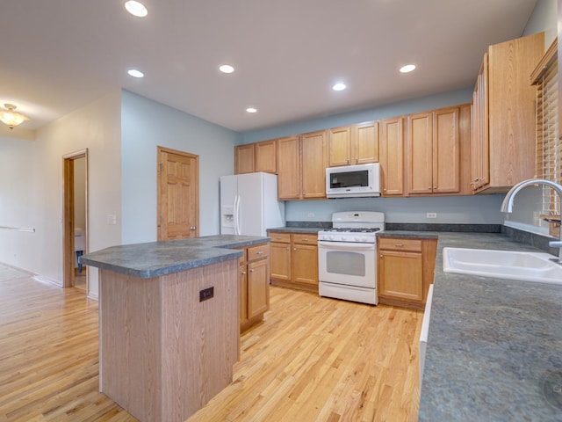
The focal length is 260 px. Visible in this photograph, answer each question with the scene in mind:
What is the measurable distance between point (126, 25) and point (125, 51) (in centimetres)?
39

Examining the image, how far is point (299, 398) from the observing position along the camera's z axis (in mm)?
1698

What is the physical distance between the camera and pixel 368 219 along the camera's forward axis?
386 centimetres

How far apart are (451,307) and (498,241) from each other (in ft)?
6.53

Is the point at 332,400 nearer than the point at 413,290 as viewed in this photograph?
Yes

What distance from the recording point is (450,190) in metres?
3.18

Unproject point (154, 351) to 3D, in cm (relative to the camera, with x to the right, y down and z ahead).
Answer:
(-69, 77, 144)

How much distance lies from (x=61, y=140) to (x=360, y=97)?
4592 millimetres

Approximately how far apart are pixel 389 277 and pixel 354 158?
1.67m

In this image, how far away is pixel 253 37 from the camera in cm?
229

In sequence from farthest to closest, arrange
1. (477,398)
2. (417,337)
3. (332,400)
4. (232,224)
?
(232,224) → (417,337) → (332,400) → (477,398)

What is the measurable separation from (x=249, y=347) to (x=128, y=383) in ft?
3.22

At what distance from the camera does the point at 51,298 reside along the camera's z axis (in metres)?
3.67

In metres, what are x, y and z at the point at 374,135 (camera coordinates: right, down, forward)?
(1.28, -1.03, 3.61)

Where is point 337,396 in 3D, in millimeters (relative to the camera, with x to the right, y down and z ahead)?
(370, 1206, 1721)

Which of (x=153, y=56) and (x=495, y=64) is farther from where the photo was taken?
(x=153, y=56)

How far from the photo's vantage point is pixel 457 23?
2.13 metres

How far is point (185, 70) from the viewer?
9.23ft

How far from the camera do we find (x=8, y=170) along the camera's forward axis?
17.7 feet

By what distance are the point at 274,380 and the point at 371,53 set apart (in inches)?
116

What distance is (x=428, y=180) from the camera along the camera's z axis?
3309mm

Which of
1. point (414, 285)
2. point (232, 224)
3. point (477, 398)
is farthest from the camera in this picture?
point (232, 224)

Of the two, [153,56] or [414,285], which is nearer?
[153,56]
